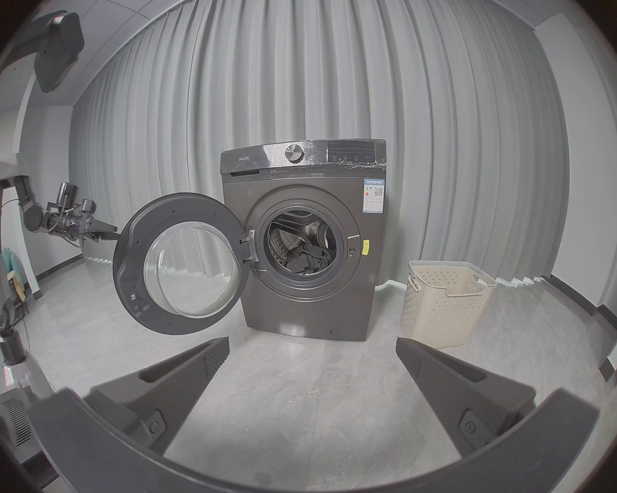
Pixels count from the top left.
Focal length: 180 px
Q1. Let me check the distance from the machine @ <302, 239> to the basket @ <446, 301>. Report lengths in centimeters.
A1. Roughly 71.5 centimeters

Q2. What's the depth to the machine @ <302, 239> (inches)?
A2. Roughly 36.6 inches

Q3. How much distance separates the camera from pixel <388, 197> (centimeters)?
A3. Roughly 103.0 centimeters

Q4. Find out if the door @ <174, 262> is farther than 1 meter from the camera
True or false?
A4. True

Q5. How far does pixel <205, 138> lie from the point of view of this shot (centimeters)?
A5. Roughly 106.5 centimeters

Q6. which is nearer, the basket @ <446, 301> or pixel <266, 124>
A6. The basket @ <446, 301>

